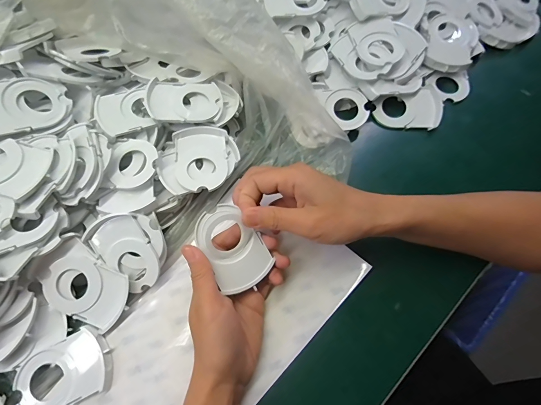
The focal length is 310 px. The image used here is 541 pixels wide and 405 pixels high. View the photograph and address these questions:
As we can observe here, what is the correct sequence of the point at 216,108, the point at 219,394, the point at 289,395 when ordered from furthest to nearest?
the point at 216,108 → the point at 289,395 → the point at 219,394

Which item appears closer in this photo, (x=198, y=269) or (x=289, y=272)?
(x=198, y=269)

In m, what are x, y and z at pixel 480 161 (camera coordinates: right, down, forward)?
(0.244, -0.048, 0.380)

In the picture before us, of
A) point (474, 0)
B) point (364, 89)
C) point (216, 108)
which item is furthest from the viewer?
point (474, 0)

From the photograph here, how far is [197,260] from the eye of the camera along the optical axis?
25.1cm

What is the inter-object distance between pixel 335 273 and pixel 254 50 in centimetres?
24.3

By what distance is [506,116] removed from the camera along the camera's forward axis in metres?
0.40

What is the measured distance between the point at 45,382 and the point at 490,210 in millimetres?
430

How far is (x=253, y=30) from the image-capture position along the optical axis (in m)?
0.32

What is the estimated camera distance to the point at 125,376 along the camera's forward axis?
274 mm

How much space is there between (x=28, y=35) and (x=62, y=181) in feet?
0.58

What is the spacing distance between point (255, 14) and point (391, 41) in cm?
17.2

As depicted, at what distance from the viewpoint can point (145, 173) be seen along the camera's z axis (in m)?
0.29

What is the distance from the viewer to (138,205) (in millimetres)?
294

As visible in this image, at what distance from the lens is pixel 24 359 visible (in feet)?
0.86

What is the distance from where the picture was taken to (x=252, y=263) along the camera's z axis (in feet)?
0.98

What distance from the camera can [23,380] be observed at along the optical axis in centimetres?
25.8

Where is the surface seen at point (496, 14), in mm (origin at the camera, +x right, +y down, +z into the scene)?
(307, -257, 446)

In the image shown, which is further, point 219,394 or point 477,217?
point 477,217

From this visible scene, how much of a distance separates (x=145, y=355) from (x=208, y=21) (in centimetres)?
33.0

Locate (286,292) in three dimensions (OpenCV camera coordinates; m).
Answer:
(0.015, 0.090, 0.308)

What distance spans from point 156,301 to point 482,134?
0.42 m

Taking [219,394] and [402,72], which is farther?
[402,72]
